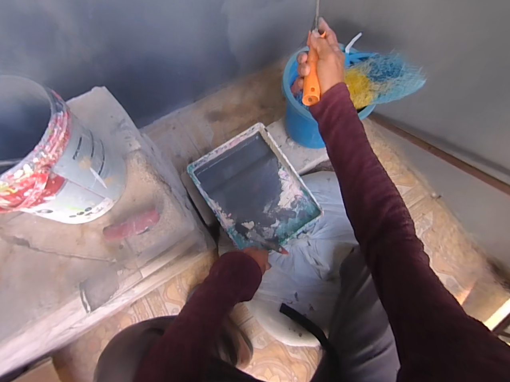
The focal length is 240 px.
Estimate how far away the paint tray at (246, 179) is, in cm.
75.0
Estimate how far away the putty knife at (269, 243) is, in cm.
71.1
